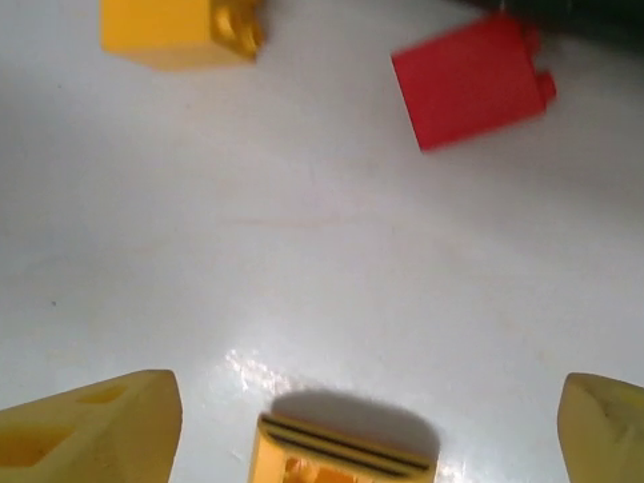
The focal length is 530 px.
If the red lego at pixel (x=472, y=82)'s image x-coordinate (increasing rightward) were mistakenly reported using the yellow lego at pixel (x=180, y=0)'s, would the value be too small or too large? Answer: too small
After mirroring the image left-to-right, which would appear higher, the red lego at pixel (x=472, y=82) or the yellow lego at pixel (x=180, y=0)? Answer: the yellow lego
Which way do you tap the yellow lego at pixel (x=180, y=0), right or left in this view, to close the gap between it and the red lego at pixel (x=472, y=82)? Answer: right
